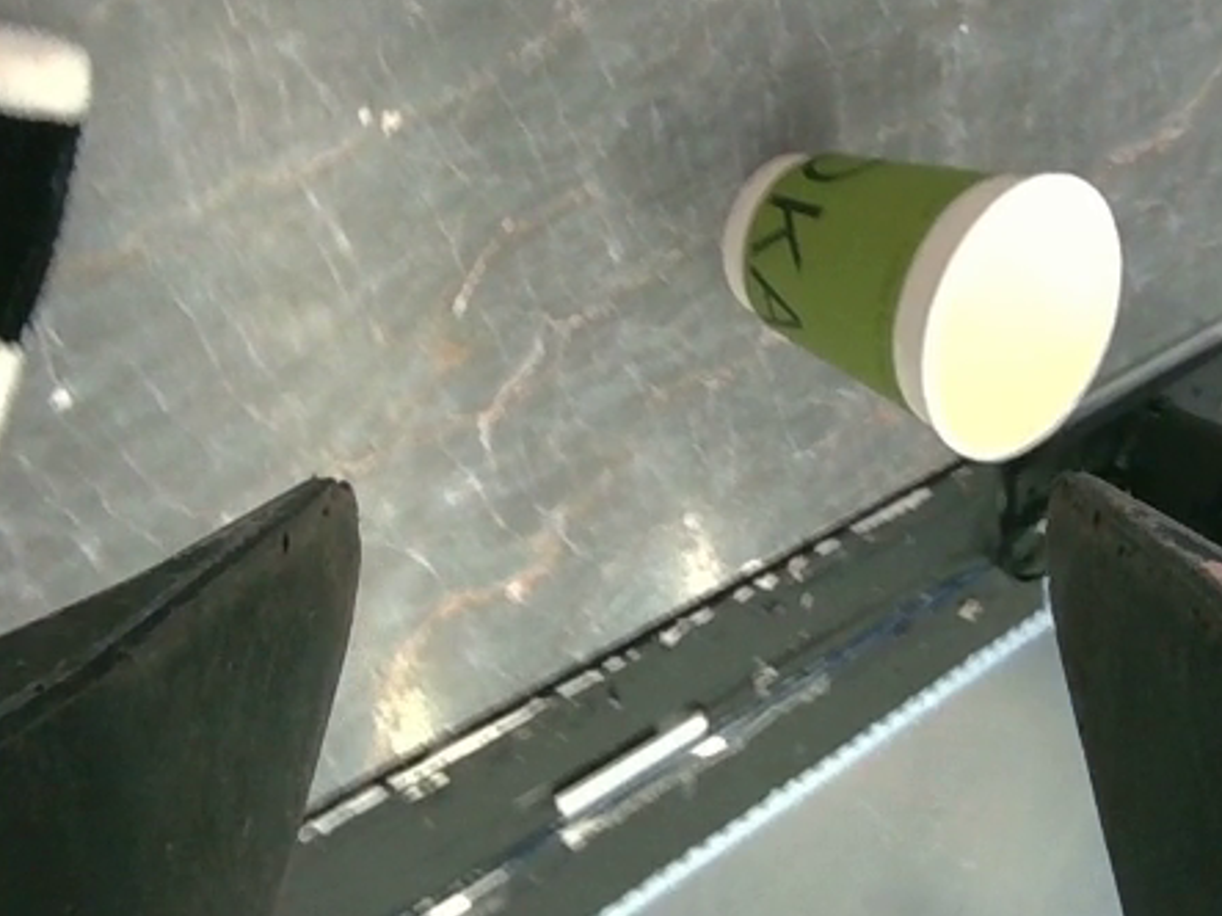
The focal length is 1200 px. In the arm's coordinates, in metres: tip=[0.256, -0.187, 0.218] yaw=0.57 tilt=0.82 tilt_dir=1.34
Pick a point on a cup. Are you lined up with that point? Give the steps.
Cup: pixel (930, 271)
Going straight down, the gripper lands at: (203, 203)
Error right in the image: about 0.162 m
Error up in the image: about -0.025 m
Image right, in the arm's axes = (cos(yaw), sin(yaw)) = (cos(0.57), sin(0.57)) = (0.842, 0.540)
Image up, in the arm's axes = (-sin(yaw), cos(yaw)) = (-0.540, 0.842)
Move = error right * image right + error up * image up = 0.162 * (0.842, 0.540) + (-0.025) * (-0.540, 0.842) = (0.150, 0.066) m
Target = tip + move = (0.256, -0.187) + (0.150, 0.066) = (0.406, -0.121) m
Distance to move = sqrt(0.150^2 + 0.066^2) = 0.164 m
Lined up (within 0.02 m)? 0.164 >= 0.02, so no
